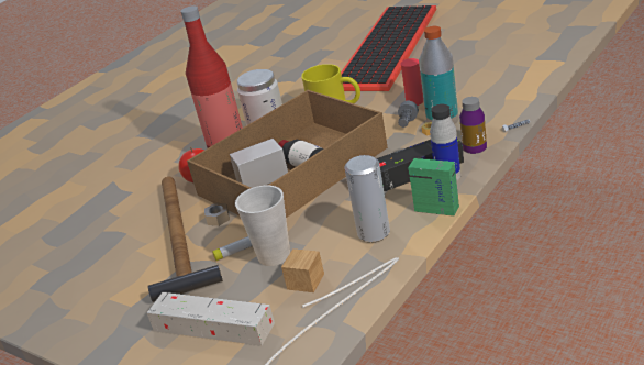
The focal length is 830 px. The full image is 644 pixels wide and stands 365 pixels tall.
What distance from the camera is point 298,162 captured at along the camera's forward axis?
1492 mm

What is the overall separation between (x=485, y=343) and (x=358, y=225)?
3.576 feet

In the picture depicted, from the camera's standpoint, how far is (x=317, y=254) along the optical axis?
1.23 m

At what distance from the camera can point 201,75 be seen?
4.896 feet

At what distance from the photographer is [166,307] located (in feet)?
3.93

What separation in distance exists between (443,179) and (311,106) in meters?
0.44

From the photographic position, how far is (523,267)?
8.113ft

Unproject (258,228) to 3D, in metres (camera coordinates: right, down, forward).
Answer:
(-0.095, 0.069, 1.249)

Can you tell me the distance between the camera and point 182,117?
180.2 centimetres

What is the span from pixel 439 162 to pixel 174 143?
635 mm

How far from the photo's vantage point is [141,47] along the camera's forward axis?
2.20 m

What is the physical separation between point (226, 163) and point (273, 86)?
0.651 feet

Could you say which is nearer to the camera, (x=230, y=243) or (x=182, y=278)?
(x=182, y=278)

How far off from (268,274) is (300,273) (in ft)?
0.29

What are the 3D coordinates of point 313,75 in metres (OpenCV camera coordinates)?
(-0.017, -0.219, 1.693)

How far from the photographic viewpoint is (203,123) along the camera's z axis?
5.094ft

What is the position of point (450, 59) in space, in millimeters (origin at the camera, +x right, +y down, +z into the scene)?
(233, -223, 1503)

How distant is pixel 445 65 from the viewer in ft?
4.92
